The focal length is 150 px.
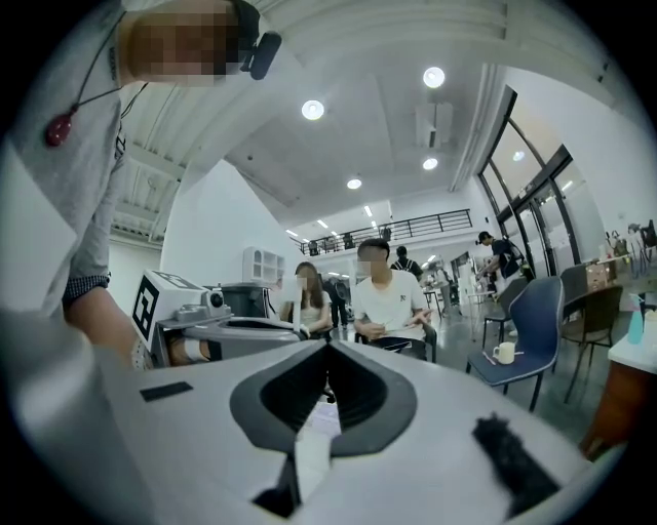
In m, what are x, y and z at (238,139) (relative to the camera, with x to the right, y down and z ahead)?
(-0.885, -1.187, 1.120)

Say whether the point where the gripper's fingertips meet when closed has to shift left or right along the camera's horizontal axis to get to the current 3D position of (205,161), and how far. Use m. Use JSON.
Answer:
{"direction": "left", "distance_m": 1.379}

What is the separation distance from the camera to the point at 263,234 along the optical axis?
3.388 metres

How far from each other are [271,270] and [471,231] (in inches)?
270.24

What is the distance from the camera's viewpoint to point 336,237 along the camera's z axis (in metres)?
7.374

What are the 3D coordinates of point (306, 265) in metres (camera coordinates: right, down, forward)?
(-0.209, 0.015, 1.306)

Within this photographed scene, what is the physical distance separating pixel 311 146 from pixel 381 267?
17.963 ft

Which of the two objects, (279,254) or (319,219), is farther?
(319,219)

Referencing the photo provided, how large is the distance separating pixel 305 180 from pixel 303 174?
359 millimetres

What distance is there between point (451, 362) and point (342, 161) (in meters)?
6.414

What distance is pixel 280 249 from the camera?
12.749 feet

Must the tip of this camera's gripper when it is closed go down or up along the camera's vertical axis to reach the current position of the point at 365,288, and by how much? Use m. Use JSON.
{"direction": "down", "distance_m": 0.126}

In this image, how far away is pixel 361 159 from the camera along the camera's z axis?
201.60 inches

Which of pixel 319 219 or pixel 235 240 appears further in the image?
pixel 319 219

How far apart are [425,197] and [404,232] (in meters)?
1.869

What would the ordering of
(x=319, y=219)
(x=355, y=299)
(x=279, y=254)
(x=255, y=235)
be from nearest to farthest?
1. (x=355, y=299)
2. (x=255, y=235)
3. (x=279, y=254)
4. (x=319, y=219)

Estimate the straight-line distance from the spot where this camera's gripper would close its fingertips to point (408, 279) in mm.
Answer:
975

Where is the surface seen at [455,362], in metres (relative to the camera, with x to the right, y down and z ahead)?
(1.412, 1.129, 1.293)

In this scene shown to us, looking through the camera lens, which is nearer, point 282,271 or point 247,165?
point 282,271

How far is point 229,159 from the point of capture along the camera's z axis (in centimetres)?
435.8

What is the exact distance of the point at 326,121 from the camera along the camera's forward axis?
12.069 feet

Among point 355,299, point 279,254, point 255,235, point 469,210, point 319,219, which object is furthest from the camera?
point 319,219

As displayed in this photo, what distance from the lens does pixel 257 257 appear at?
9.451ft

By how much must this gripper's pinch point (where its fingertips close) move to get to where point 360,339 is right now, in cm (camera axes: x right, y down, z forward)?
(21.6, 48.3, 90.0)

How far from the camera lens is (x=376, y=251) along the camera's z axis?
3.264 ft

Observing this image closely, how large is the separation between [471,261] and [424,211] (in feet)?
8.906

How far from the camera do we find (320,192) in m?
6.919
